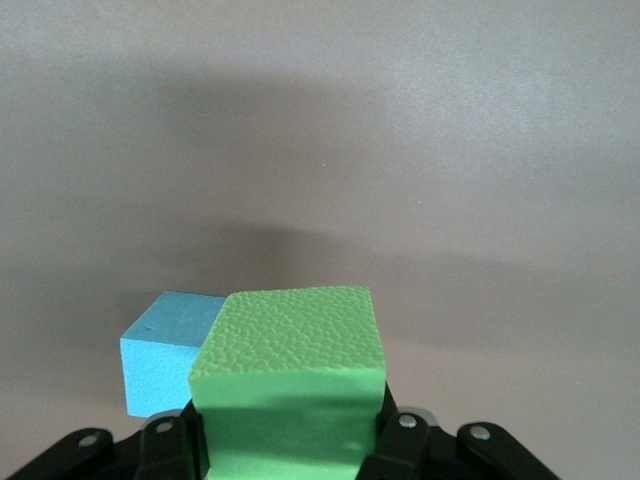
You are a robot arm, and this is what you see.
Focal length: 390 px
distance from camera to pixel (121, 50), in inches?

8.9

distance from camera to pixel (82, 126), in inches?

9.5

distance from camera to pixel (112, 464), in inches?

4.0

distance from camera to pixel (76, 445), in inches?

4.0

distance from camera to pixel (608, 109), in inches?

8.7

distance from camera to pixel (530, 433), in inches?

12.2

